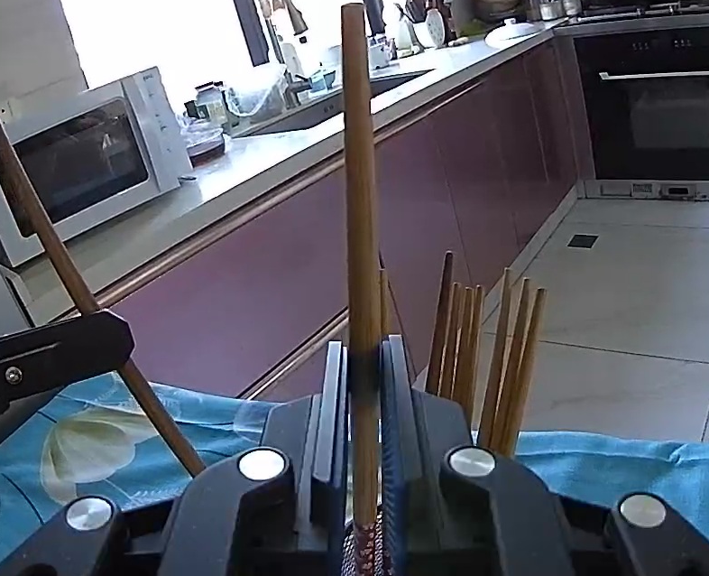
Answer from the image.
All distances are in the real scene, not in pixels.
Measure the spot at [291, 236] to the spot at [172, 193], straight line. Around 26.0 centimetres, point to point.
I want the one farther from the camera, the spot at [612, 495] or the spot at [172, 193]. The spot at [172, 193] is farther.
Tell me how far into the scene the spot at [17, 58] sits, measured from the camera. Approximately 108.4 centimetres.
Which of the spot at [633, 382] and the spot at [663, 97] is the camera farther from? I think the spot at [663, 97].
Tell me how far into the scene the spot at [395, 190] sits, measured from the camera. The depth is 134.6 centimetres.
Now find how far the spot at [17, 58] is from the spot at [395, 190]. Around 101.2 centimetres.
